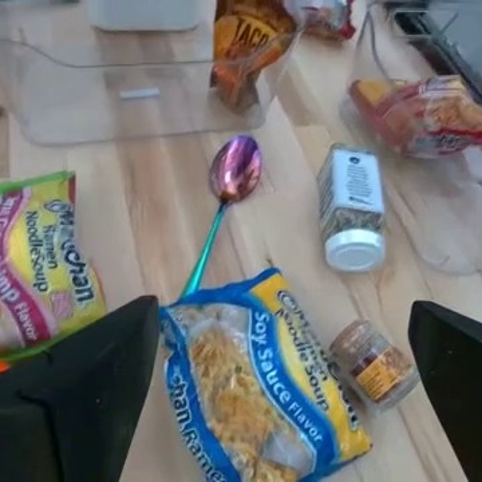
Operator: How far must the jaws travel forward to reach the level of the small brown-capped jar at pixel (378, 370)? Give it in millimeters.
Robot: Moving straight along its axis, the tool tip reaches the level of the small brown-capped jar at pixel (378, 370) after 137 millimeters.
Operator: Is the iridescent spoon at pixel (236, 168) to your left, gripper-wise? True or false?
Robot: true
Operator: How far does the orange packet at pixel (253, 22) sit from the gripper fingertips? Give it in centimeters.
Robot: The separation between the fingertips and the orange packet at pixel (253, 22) measures 33.3 centimeters.
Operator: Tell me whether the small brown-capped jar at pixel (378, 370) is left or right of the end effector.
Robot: To line up with the small brown-capped jar at pixel (378, 370), the gripper must shift right.
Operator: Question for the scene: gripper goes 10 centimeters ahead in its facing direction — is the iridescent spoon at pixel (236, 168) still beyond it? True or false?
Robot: true
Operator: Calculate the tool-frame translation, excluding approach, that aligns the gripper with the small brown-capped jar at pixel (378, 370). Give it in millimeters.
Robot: In the tool frame, pointing the fingers straight at the small brown-capped jar at pixel (378, 370) calls for a shift of 73 millimeters right and 119 millimeters down.
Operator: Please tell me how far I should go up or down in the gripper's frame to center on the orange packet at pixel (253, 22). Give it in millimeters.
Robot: In the gripper frame, the vertical correction needed to align with the orange packet at pixel (253, 22) is 102 millimeters up.
